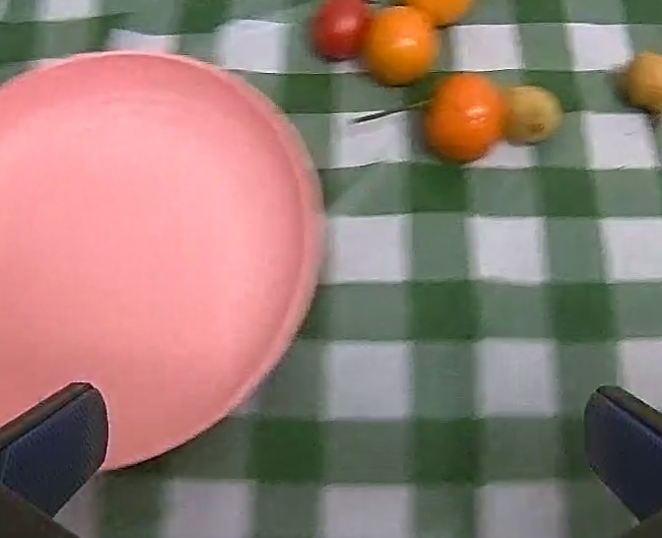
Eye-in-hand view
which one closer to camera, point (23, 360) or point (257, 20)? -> point (23, 360)
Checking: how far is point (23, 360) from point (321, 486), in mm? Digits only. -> 143
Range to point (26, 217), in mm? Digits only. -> 335
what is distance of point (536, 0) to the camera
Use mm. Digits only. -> 395
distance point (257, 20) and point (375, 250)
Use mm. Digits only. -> 155
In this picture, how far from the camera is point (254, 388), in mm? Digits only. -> 313
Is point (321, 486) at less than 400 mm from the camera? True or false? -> true
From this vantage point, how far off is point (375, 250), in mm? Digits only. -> 338
